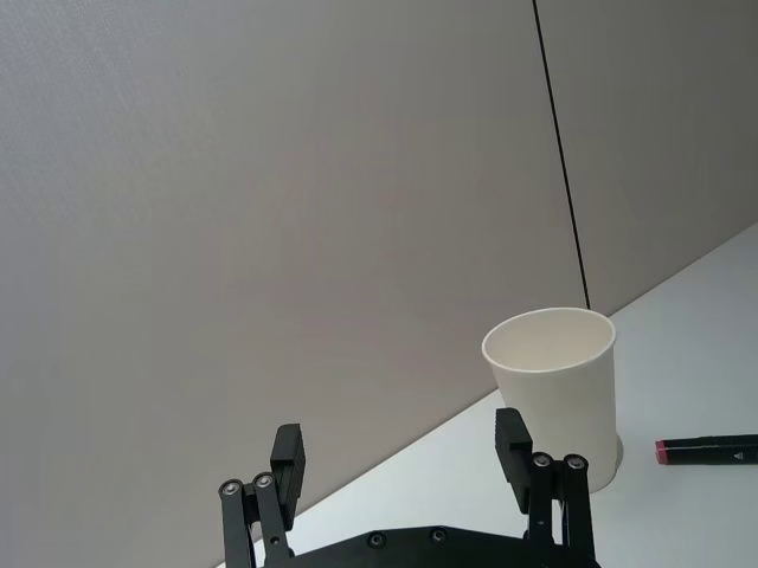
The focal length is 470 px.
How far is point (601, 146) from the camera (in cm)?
49.8
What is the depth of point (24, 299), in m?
0.282
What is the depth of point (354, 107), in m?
0.367
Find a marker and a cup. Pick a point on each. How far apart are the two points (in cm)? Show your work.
Marker: pixel (707, 450), depth ≈ 31.0 cm
Cup: pixel (551, 383), depth ≈ 28.6 cm
Offset in the image plane ≈ 12.6 cm
Depth offset = 31.0 − 28.6 = 2.4 cm
Distance = √(offset in the image plane² + depth offset²) = √(12.6² + 2.4²) = 12.8 cm
